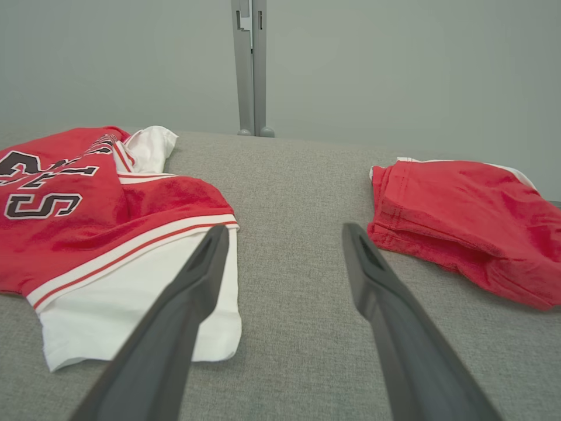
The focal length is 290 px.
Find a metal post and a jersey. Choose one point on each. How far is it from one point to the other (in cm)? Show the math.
Metal post: at (245, 65), depth ≈ 65.8 cm
Jersey: at (18, 234), depth ≈ 22.9 cm
Difference across the image ≈ 37.8 cm
Depth difference = 65.8 - 22.9 = 42.9 cm
Total distance = √(difference across the image² + depth difference²) = √(37.8² + 42.9²) = 57.2 cm
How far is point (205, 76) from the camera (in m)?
0.678
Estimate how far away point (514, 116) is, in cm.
67.1
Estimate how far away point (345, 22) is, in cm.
59.1
